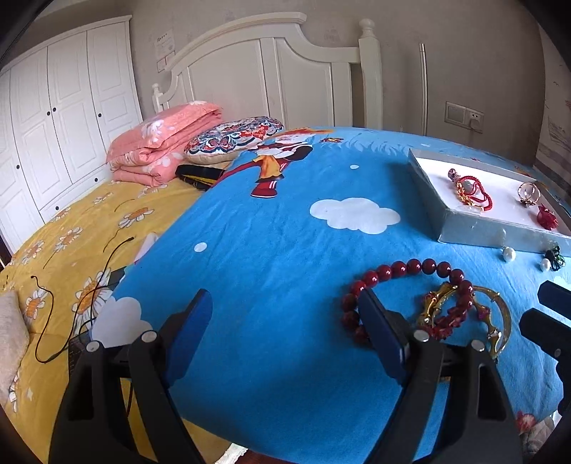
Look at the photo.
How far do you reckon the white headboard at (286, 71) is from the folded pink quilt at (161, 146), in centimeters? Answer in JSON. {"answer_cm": 63.1}
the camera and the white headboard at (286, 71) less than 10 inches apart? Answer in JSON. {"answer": false}
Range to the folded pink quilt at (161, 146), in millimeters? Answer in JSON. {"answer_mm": 783}
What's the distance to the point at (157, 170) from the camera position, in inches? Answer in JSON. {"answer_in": 32.0}
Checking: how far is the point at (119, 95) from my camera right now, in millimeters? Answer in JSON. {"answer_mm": 1229}
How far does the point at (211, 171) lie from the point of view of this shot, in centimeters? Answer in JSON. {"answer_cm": 62.7}
